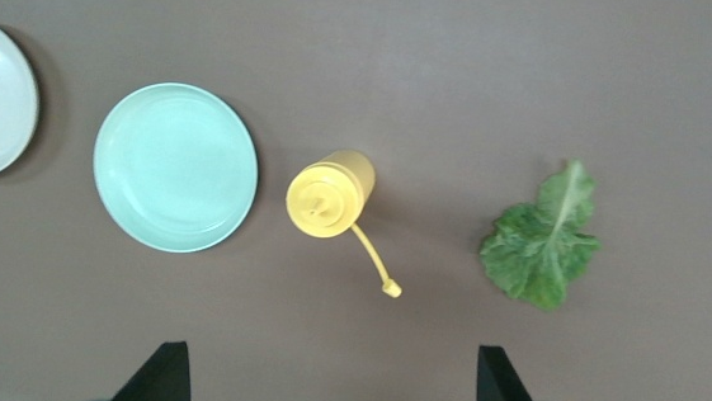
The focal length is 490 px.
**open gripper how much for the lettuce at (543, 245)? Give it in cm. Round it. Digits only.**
11

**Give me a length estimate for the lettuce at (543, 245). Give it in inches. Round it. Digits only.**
6

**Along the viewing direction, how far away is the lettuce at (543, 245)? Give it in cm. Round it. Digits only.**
54

